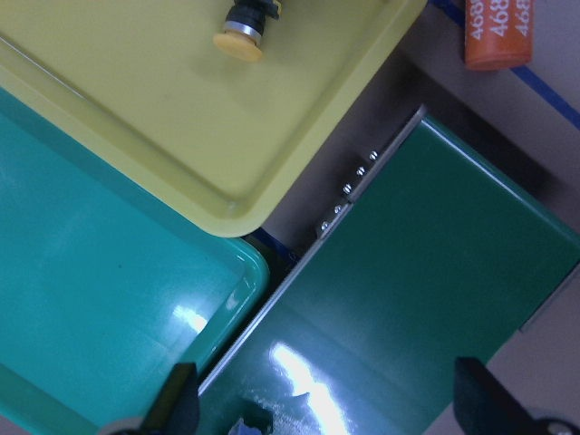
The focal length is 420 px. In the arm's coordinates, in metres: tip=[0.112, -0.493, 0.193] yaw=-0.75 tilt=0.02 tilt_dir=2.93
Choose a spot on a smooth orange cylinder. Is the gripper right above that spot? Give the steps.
Smooth orange cylinder: at (498, 24)
Where the gripper would land: (312, 279)
Error right in the image: about 0.131 m
Error up in the image: about 0.169 m
Image right, in the arm's axes = (cos(yaw), sin(yaw)) = (cos(-0.75), sin(-0.75)) = (0.732, -0.682)
Image up, in the arm's axes = (-sin(yaw), cos(yaw)) = (0.682, 0.732)
Move = error right * image right + error up * image up = 0.131 * (0.732, -0.682) + 0.169 * (0.682, 0.732) = (0.211, 0.034) m
Target = tip + move = (0.112, -0.493) + (0.211, 0.034) = (0.323, -0.459) m
Length of the move = sqrt(0.211^2 + 0.034^2) = 0.214 m
Lined up (within 0.02 m)? 0.214 >= 0.02, so no
